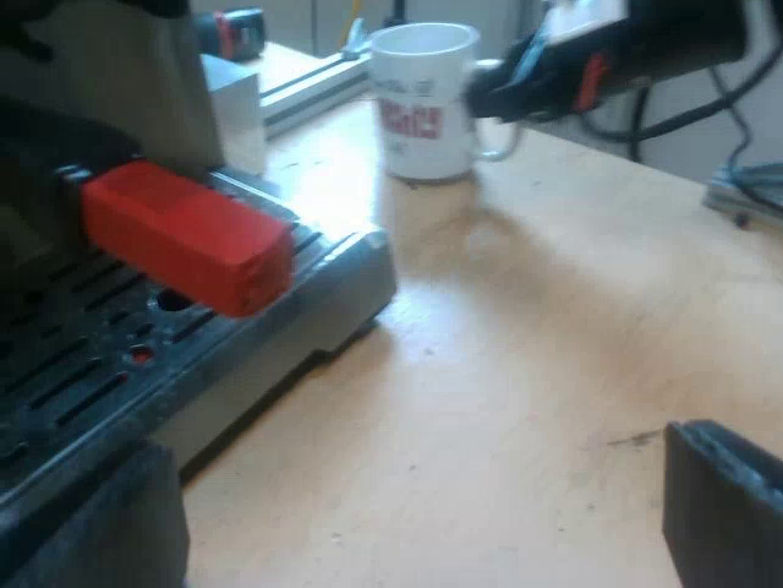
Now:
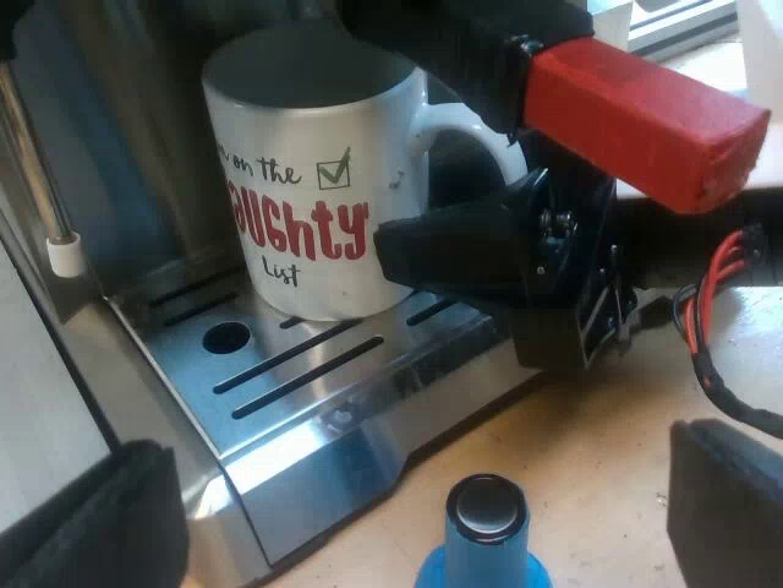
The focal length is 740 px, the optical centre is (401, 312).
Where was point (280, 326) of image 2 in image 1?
out of view
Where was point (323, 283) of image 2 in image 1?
out of view
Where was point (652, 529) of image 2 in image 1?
[325, 569]
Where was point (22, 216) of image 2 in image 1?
out of view
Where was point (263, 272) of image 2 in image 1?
out of view
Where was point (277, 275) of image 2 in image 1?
out of view
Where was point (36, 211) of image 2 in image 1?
out of view
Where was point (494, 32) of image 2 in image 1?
[43, 162]
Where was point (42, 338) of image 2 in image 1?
out of view
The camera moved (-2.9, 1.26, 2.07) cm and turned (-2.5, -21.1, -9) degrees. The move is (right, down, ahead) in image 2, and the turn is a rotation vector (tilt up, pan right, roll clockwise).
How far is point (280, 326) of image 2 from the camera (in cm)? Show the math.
In image 1: out of view, so can't triangulate
Depth by eye: about 30.5 cm
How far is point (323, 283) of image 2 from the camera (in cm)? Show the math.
In image 1: out of view, so can't triangulate
Depth by eye: about 29.1 cm
